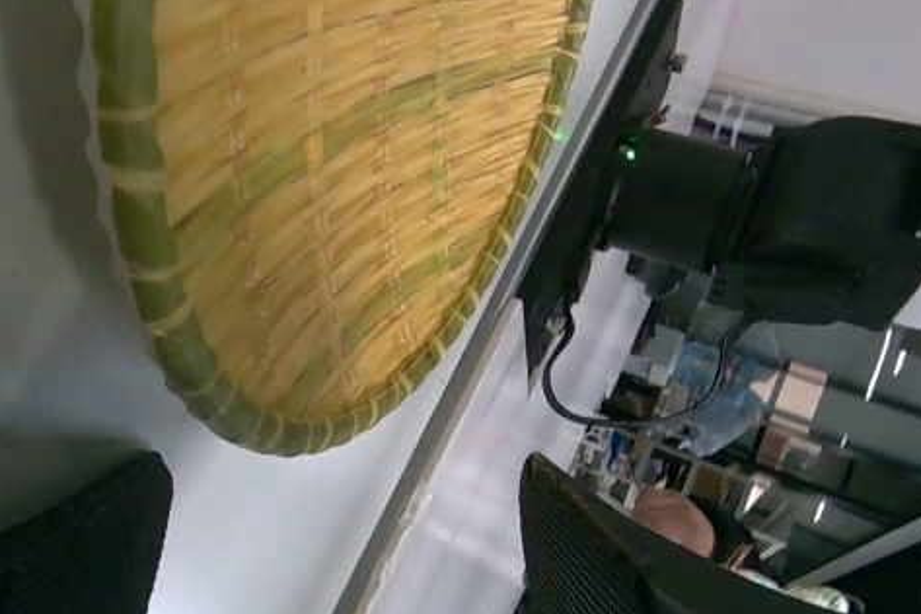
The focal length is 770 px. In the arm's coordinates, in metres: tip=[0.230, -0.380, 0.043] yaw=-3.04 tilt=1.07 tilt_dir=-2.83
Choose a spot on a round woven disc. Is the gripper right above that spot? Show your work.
Round woven disc: at (333, 86)
Where the gripper would land: (290, 442)
Offset right in the image: about 0.029 m
Offset up in the image: about 0.061 m
Image right, in the arm's axes = (cos(yaw), sin(yaw)) = (cos(-3.04), sin(-3.04)) = (-0.995, -0.101)
Image up, in the arm's axes = (-sin(yaw), cos(yaw)) = (0.101, -0.995)
Move = offset right * image right + offset up * image up = 0.029 * (-0.995, -0.101) + 0.061 * (0.101, -0.995) = (-0.023, -0.064) m
Target = tip + move = (0.230, -0.380) + (-0.023, -0.064) = (0.207, -0.444) m
Distance to move = sqrt((-0.023)^2 + (-0.064)^2) = 0.068 m
Lined up (within 0.02 m)? 0.068 >= 0.02, so no
